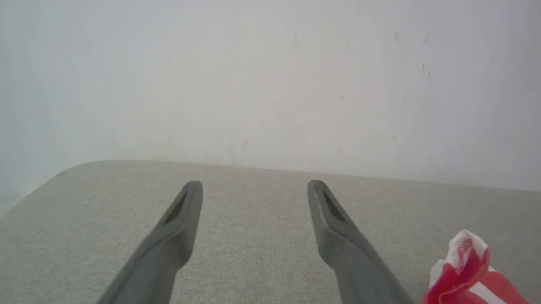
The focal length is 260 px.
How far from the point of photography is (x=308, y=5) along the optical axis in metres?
0.49

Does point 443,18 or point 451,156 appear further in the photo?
point 451,156

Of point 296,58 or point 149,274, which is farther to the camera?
point 296,58

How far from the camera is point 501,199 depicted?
445 mm

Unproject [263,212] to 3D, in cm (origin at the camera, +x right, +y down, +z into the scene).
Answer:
(-0.9, 7.9, 33.8)

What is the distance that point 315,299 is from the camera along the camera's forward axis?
0.23 metres

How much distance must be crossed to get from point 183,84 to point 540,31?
0.76 meters

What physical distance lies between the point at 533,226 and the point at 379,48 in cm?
39.5

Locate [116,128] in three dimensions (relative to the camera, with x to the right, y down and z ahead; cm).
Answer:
(-35.0, -5.5, 58.0)

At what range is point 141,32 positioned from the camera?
1.630 ft

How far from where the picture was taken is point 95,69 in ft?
1.71

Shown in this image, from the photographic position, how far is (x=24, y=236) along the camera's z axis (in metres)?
0.28

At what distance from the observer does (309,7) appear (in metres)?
0.49

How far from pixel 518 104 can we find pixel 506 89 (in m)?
0.06

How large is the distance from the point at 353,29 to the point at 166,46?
0.37 metres

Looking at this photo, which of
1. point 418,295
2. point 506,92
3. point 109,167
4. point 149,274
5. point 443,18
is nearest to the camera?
point 149,274

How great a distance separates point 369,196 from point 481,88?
42.0cm

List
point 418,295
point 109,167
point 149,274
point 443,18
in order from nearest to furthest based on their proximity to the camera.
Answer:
1. point 149,274
2. point 418,295
3. point 109,167
4. point 443,18

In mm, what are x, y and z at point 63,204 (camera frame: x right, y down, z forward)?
(-276, 70, 334)

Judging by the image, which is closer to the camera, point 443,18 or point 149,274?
point 149,274

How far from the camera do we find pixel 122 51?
0.51 meters

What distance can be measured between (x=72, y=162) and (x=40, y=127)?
104 millimetres

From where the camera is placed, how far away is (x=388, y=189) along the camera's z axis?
0.43m
